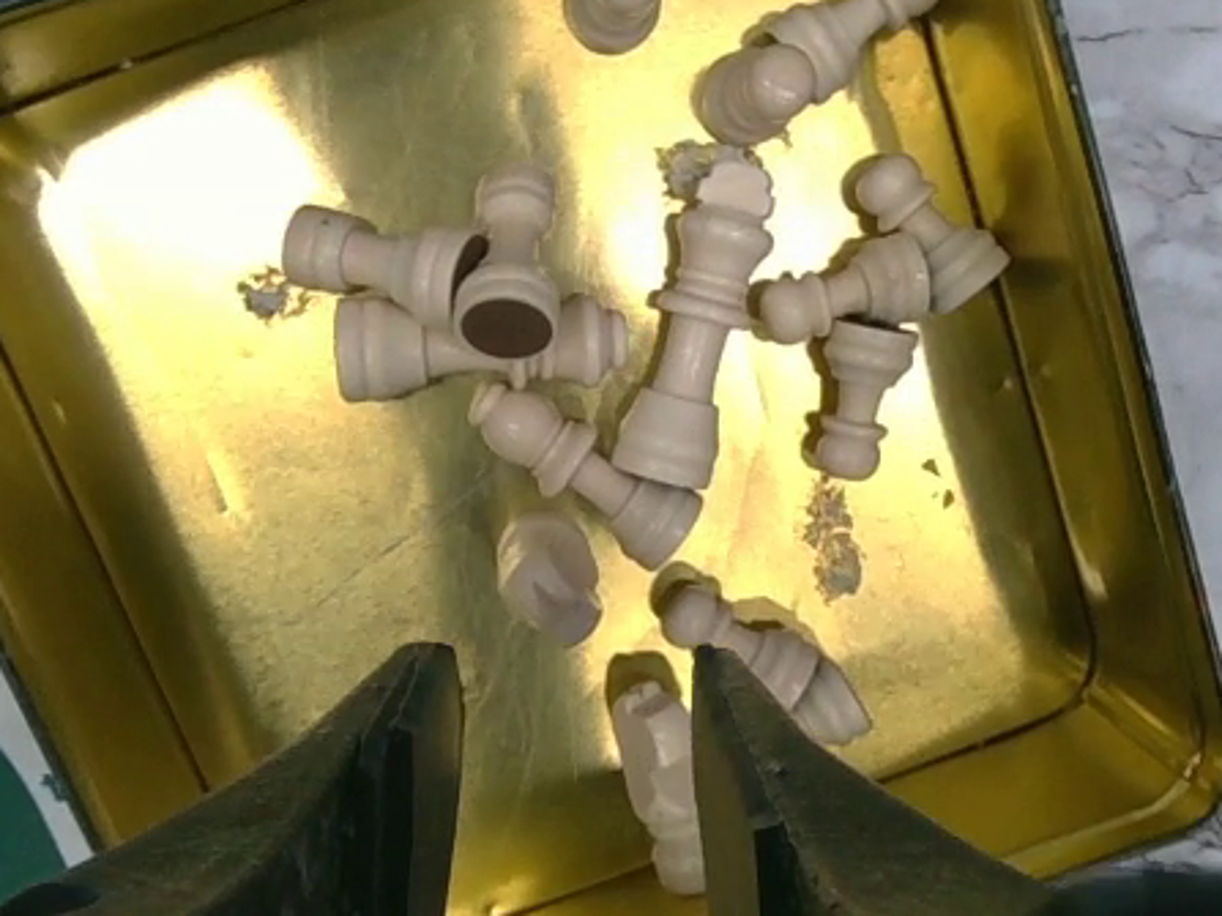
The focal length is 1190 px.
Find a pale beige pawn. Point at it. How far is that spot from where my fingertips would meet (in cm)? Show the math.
Where the fingertips would meet: at (571, 670), depth: about 14.9 cm
Pale beige pawn: at (690, 608), depth: about 21.4 cm
Ahead = object depth - fingertip depth = 21.4 - 14.9 = 6.5 cm
Right of the fingertips: about 1.9 cm
Down from the fingertips: about -0.3 cm
Total distance = sqrt(ahead^2 + right^2 + down^2) = sqrt(6.5^2 + 1.9^2 + (-0.3)^2) = 6.8 cm
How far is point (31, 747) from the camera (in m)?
0.220
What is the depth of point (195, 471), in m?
0.210
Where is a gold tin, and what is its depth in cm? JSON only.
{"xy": [39, 168], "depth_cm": 19.8}
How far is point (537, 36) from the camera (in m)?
0.200
